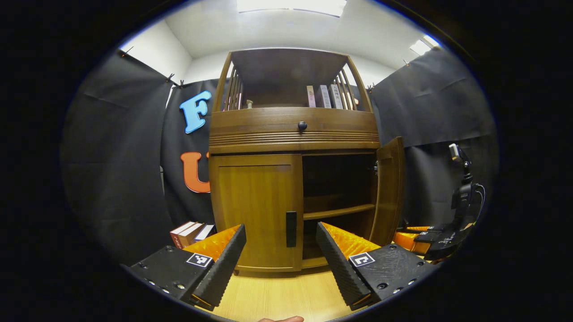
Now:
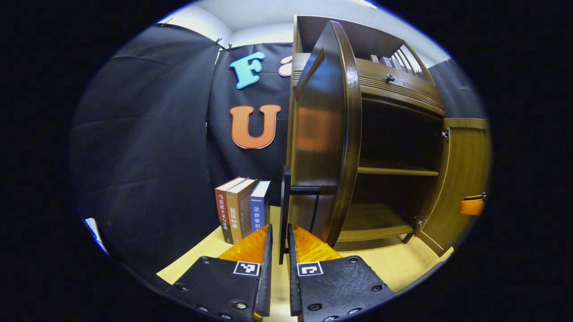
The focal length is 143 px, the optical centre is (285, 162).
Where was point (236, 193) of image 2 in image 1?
[185, 236]
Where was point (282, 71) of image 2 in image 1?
hidden
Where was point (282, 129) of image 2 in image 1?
hidden
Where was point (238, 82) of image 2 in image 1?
[187, 127]
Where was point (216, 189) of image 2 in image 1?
[171, 232]
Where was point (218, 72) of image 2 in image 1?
[169, 114]
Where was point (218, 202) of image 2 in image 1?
[175, 242]
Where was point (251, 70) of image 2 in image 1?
[198, 113]
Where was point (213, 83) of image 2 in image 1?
[166, 127]
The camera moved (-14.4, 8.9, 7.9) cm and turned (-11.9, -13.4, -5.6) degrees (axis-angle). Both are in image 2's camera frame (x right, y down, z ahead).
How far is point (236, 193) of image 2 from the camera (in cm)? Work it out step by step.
In image 1: (185, 236)
Lens distortion: too large to triangulate
Depth: about 39.6 cm
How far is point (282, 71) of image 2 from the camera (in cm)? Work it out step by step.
In image 1: hidden, so can't triangulate
Depth: about 76.7 cm
